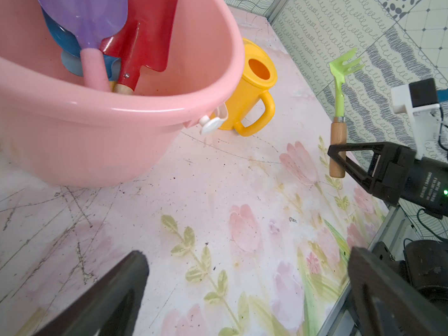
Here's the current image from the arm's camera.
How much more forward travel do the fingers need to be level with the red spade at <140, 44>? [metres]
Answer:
0.188
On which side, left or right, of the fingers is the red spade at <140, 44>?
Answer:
left
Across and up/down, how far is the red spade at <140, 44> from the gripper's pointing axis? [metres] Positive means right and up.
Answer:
(-0.116, 0.069)
